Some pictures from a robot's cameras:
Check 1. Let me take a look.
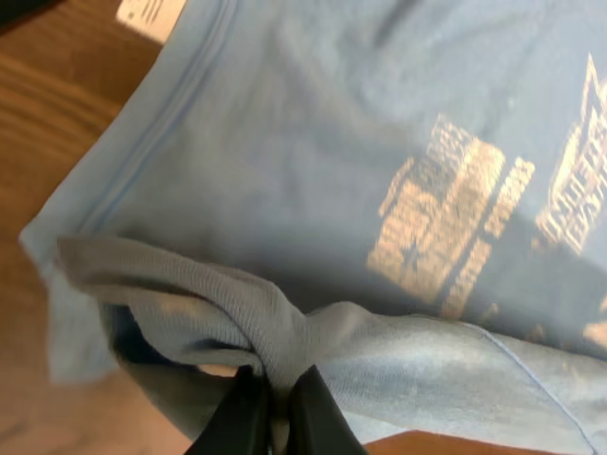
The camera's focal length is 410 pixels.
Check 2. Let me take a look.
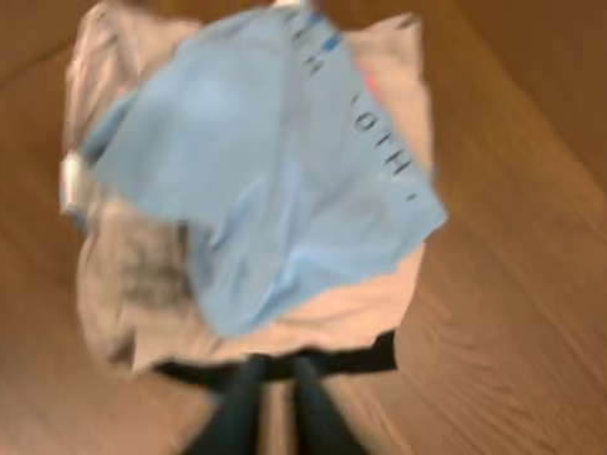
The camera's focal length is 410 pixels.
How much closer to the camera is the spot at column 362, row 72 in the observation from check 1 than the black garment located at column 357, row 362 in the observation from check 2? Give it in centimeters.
19.9 cm
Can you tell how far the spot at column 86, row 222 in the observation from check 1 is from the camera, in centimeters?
around 18.3 cm
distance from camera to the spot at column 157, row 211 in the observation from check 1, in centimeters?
around 19.0 cm
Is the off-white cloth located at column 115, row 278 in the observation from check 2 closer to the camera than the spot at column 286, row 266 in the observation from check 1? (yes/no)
no
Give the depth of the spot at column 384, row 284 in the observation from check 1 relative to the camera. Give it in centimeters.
around 22.6 cm
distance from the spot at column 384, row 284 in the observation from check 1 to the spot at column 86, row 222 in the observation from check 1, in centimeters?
around 15.3 cm
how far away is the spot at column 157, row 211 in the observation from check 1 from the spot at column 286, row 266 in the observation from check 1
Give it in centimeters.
around 6.9 cm
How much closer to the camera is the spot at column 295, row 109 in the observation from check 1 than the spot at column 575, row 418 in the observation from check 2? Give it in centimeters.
27.3 cm
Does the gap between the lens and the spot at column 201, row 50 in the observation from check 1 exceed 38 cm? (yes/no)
no
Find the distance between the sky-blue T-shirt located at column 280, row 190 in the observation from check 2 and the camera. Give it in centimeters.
around 23.6 cm
